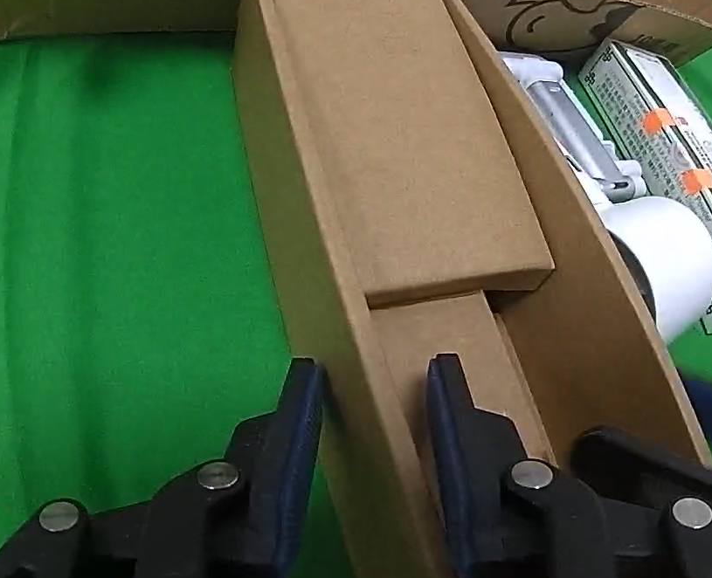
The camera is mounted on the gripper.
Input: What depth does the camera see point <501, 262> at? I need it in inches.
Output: 6.3 in.
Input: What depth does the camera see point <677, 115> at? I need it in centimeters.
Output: 24.3 cm.
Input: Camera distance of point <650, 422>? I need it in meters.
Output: 0.130 m.
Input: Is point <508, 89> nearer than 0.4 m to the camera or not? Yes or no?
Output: Yes.
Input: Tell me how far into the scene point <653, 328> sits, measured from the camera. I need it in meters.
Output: 0.133 m.
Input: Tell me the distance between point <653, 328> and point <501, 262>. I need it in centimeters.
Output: 5.1 cm.
